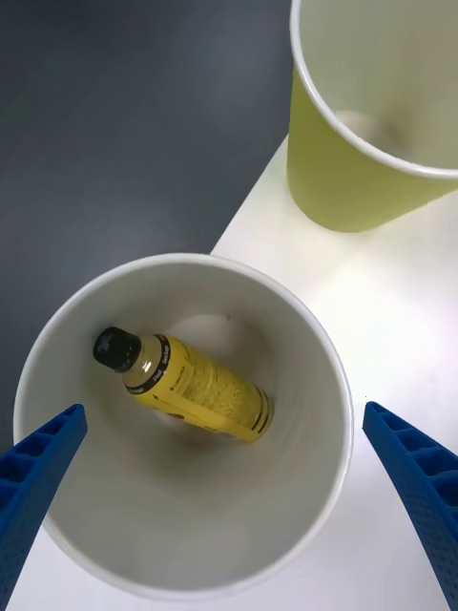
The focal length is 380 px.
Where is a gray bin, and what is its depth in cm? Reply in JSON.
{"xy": [180, 535], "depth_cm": 27.2}
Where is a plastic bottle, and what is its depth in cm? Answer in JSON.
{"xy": [186, 382], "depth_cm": 31.2}
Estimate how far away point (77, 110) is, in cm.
110.2
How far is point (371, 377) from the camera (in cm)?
44.7
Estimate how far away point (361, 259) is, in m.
0.46
